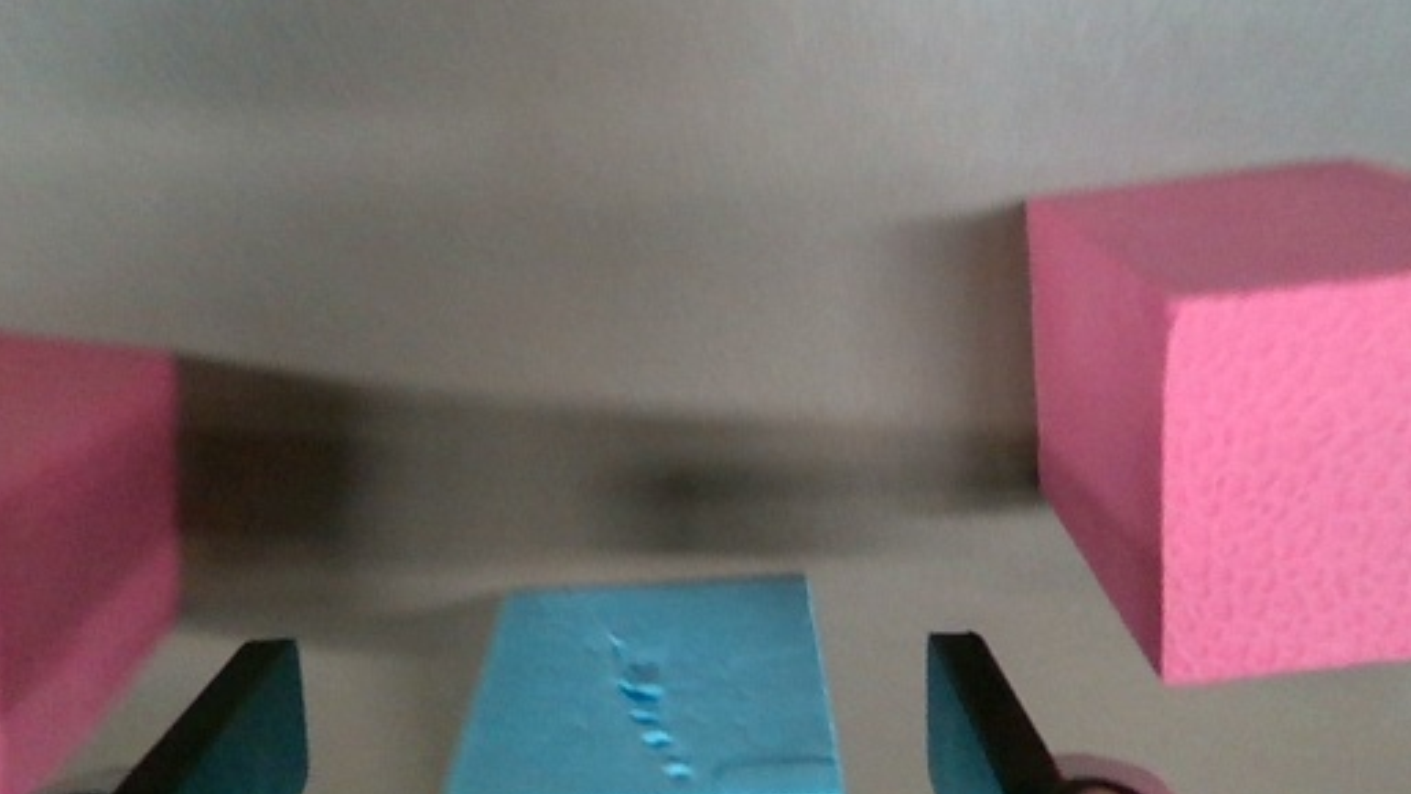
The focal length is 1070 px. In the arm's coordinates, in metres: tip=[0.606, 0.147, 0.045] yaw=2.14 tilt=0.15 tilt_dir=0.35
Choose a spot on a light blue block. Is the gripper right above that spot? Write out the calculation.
Light blue block: pixel (646, 762)
Going straight down, the gripper lands at: (637, 506)
Error right in the picture ≈ 0.004 m
Error up in the picture ≈ -0.020 m
Picture right, in the arm's axes = (cos(yaw), sin(yaw)) = (cos(2.14), sin(2.14)) = (-0.539, 0.842)
Picture up, in the arm's axes = (-sin(yaw), cos(yaw)) = (-0.842, -0.539)
Move = error right × picture right + error up × picture up = 0.004 × (-0.539, 0.842) + (-0.020) × (-0.842, -0.539) = (0.015, 0.014) m
Target = tip + move = (0.606, 0.147) + (0.015, 0.014) = (0.621, 0.161) m
Distance to move = √(0.015² + 0.014²) = 0.021 m
Lined up (within 0.02 m)? 0.021 ≥ 0.02, so no
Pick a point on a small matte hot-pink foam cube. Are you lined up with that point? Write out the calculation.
Small matte hot-pink foam cube: pixel (1299, 364)
Going straight down, the gripper lands at: (637, 506)
Error right in the picture ≈ 0.092 m
Error up in the picture ≈ 0.051 m
Picture right, in the arm's axes = (cos(yaw), sin(yaw)) = (cos(2.14), sin(2.14)) = (-0.539, 0.842)
Picture up, in the arm's axes = (-sin(yaw), cos(yaw)) = (-0.842, -0.539)
Move = error right × picture right + error up × picture up = 0.092 × (-0.539, 0.842) + 0.051 × (-0.842, -0.539) = (-0.093, 0.050) m
Target = tip + move = (0.606, 0.147) + (-0.093, 0.050) = (0.513, 0.197) m
Distance to move = √((-0.093)² + 0.050²) = 0.106 m
Lined up (within 0.02 m)? 0.106 ≥ 0.02, so no
